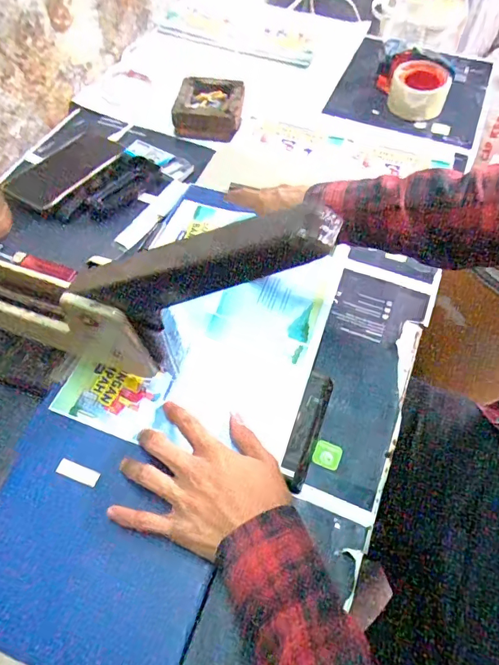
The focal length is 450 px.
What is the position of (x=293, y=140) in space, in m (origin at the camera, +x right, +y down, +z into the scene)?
(0.064, -0.279, 0.650)

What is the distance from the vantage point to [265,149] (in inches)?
26.19

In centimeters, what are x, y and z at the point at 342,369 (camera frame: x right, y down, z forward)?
(10.2, 4.1, 48.6)

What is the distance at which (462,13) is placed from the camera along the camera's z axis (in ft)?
3.615

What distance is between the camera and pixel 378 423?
0.451 meters

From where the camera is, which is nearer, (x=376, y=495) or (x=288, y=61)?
(x=376, y=495)

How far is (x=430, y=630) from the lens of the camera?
380 millimetres

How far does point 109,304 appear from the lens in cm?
33.0

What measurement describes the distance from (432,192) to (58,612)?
1.486ft

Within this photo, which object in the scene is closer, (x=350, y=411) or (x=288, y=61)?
(x=350, y=411)

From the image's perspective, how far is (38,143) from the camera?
674 mm

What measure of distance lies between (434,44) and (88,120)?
3.071ft

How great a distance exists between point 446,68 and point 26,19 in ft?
2.024

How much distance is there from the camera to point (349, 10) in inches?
38.19

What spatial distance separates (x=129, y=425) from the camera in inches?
16.53

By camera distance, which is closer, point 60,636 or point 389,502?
point 60,636

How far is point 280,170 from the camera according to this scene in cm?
67.6

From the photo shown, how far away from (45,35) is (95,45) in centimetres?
12.5

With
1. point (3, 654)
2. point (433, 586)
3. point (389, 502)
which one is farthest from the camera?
point (389, 502)

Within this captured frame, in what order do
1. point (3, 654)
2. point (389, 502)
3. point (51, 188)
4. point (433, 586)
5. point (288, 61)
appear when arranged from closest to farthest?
point (3, 654) < point (433, 586) < point (389, 502) < point (51, 188) < point (288, 61)

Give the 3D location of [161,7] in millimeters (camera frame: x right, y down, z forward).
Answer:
(-169, -619, 855)

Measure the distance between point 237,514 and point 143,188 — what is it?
458 millimetres

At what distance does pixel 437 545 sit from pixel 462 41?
1.435 meters
